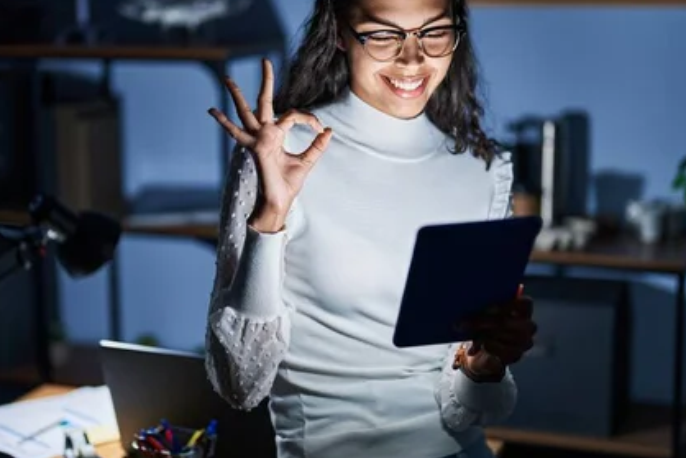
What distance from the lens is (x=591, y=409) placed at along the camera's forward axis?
278 cm

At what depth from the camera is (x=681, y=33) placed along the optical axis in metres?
2.94

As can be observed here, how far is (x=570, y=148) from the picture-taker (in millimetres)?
3040

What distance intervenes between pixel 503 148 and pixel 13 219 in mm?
1587

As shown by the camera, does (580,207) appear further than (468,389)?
Yes

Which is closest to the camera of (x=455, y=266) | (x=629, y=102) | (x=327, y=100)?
(x=455, y=266)

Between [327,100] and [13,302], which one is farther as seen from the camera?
[13,302]

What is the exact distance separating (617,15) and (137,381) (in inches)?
64.5

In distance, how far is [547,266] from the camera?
3.14 m

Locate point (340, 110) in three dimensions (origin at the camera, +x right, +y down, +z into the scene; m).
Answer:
(0.00, -0.17, 1.78)

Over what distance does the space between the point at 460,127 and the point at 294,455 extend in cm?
53

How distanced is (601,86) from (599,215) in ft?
1.01

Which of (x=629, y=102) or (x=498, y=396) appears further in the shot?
(x=629, y=102)

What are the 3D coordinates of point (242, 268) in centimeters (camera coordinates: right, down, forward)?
(-13, 5, 159)

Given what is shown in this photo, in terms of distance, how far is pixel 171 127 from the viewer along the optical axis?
3325 millimetres

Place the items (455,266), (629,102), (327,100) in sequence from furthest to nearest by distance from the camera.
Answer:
(629,102)
(327,100)
(455,266)

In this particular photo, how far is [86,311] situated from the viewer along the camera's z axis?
3.50 m

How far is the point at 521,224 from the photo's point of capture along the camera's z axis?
59.5 inches

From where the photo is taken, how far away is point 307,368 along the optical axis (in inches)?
68.6

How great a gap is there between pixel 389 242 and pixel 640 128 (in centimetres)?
142

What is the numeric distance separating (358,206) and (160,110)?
5.50ft

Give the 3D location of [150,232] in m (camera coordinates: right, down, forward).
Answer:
(-0.46, 0.01, 3.03)

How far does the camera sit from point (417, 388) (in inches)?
70.0
